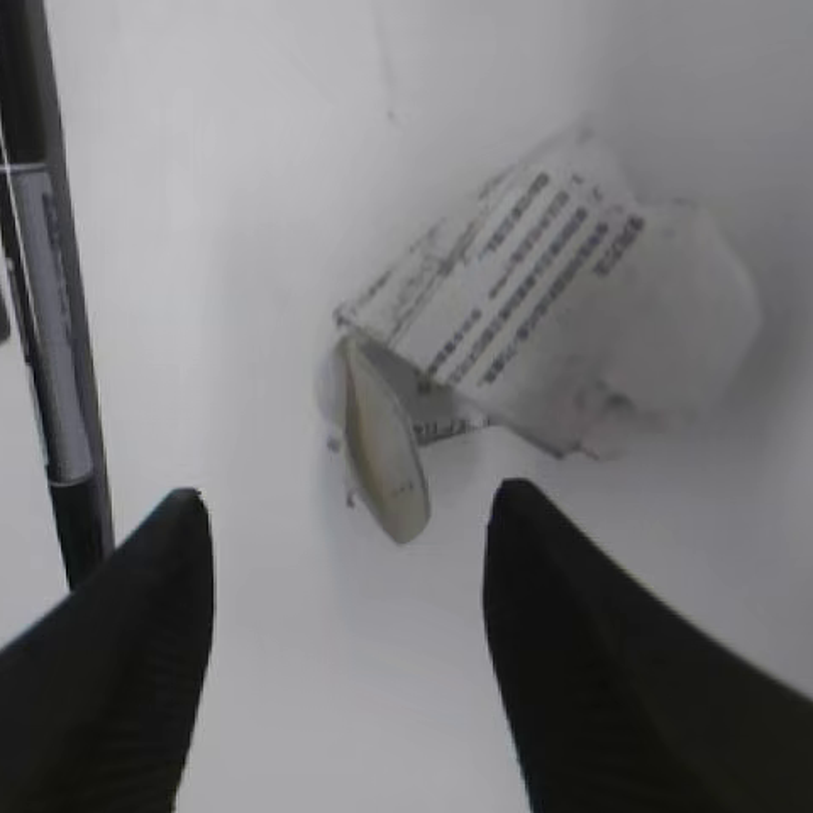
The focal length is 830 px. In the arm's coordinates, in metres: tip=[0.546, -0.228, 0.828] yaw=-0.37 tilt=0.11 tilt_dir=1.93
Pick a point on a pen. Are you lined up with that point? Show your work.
Pen: pixel (0, 34)
Spot straight below the gripper: (357, 477)
Error right in the picture ~ -0.061 m
Error up in the picture ~ 0.071 m
Picture right, in the arm's axes = (cos(yaw), sin(yaw)) = (cos(-0.37), sin(-0.37)) = (0.932, -0.362)
Picture up, in the arm's axes = (-sin(yaw), cos(yaw)) = (0.362, 0.932)
Move = error right * picture right + error up * picture up = -0.061 * (0.932, -0.362) + 0.071 * (0.362, 0.932) = (-0.031, 0.088) m
Goal = tip + move = (0.546, -0.228) + (-0.031, 0.088) = (0.515, -0.140) m
Length of the move = sqrt((-0.031)**2 + 0.088**2) = 0.093 m
Lined up (within 0.02 m)? 0.093 >= 0.02, so no
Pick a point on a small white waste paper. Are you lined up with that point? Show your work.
Small white waste paper: pixel (571, 314)
Spot straight below the gripper: (357, 477)
Error right in the picture ~ 0.040 m
Error up in the picture ~ 0.022 m
Picture right, in the arm's axes = (cos(yaw), sin(yaw)) = (cos(-0.37), sin(-0.37)) = (0.932, -0.362)
Picture up, in the arm's axes = (-sin(yaw), cos(yaw)) = (0.362, 0.932)
Move = error right * picture right + error up * picture up = 0.040 * (0.932, -0.362) + 0.022 * (0.362, 0.932) = (0.045, 0.006) m
Goal = tip + move = (0.546, -0.228) + (0.045, 0.006) = (0.591, -0.222) m
Length of the move = sqrt(0.045**2 + 0.006**2) = 0.045 m
Lined up (within 0.02 m)? 0.045 >= 0.02, so no
